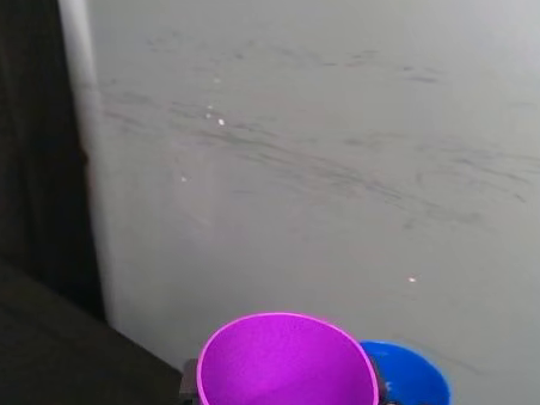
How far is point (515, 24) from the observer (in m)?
0.445

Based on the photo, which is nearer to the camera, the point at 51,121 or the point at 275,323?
the point at 275,323

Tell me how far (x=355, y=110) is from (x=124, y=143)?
1.559ft

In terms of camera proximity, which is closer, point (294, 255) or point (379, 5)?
point (379, 5)

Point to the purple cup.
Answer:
(284, 397)

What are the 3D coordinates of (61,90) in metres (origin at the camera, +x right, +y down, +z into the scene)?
(-0.373, -0.201, 0.830)

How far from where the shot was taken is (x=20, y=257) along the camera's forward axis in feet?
2.768

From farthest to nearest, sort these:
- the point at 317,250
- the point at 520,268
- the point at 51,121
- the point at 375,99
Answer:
1. the point at 51,121
2. the point at 317,250
3. the point at 375,99
4. the point at 520,268

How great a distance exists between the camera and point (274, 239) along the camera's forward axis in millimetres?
700

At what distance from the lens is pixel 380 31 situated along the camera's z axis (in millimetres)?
520

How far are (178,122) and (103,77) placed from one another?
0.202 m

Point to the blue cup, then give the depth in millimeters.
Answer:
[416, 381], 254 millimeters

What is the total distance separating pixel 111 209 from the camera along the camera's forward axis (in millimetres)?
953

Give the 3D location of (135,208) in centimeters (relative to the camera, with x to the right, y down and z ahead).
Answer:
(-26.0, 1.2, 89.9)

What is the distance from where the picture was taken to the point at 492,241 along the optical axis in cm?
50.9

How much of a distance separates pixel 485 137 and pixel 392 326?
0.881ft

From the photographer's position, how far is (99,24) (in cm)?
80.7

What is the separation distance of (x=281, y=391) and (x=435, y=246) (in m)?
0.427

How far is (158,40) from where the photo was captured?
0.732 meters
